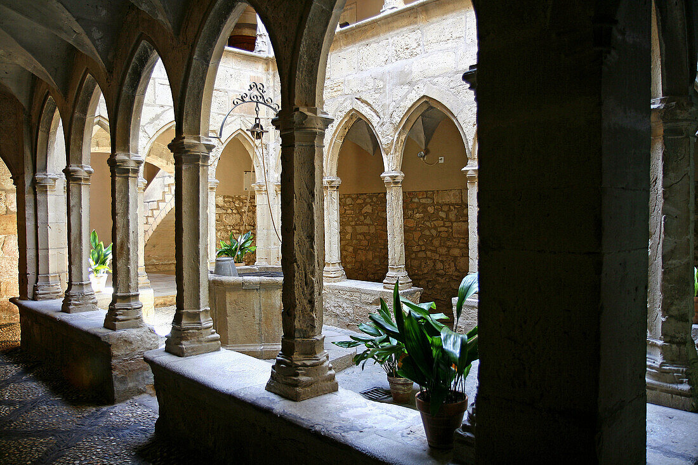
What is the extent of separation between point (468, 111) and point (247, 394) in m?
5.05

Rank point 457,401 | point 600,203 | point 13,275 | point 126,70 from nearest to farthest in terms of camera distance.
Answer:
point 600,203 → point 457,401 → point 126,70 → point 13,275

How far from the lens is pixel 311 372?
96.3 inches

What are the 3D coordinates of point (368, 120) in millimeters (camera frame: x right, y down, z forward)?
(301, -1747, 7492)

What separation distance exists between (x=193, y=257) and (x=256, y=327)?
1740 mm

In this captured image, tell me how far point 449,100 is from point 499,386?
5608mm

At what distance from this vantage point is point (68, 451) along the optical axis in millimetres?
3072

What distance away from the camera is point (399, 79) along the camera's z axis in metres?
7.00

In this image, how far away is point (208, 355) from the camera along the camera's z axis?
3205 mm

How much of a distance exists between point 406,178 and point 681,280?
7100 millimetres

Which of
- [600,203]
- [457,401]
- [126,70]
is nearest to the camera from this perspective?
[600,203]

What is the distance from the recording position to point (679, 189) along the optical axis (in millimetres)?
2314

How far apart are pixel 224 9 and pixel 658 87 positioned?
8.27 feet

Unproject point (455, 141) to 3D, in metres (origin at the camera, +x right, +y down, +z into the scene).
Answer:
(1.91, -1.64, 8.65)

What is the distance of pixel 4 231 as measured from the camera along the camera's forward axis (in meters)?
7.35

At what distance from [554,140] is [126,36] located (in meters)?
3.74

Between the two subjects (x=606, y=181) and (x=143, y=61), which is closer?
(x=606, y=181)

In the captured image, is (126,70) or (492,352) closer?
(492,352)

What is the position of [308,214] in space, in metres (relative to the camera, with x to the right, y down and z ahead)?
(-0.21, -0.10, 2.54)

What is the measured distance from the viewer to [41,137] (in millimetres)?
5695

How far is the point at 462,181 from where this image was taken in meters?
8.40

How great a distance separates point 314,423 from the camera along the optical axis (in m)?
2.08

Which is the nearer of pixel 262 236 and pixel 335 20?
pixel 335 20
